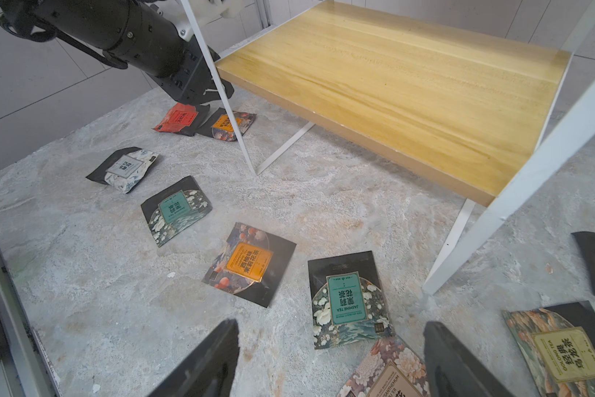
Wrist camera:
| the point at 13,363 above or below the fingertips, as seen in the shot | below |
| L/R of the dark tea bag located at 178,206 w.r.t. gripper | left |
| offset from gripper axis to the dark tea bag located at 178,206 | 227 millimeters to the left, 93 millimeters down |
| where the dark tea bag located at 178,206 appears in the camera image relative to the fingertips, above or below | above |
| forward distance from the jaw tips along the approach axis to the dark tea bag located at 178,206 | 253 millimeters |
